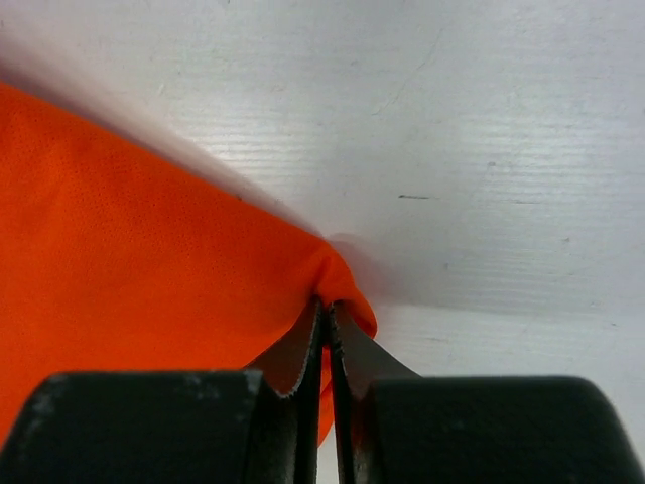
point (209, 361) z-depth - 170 mm
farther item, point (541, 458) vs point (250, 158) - point (250, 158)
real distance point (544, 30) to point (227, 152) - 99 mm
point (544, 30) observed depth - 100 mm
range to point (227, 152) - 135 mm
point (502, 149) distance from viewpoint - 118 mm
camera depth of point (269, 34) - 113 mm
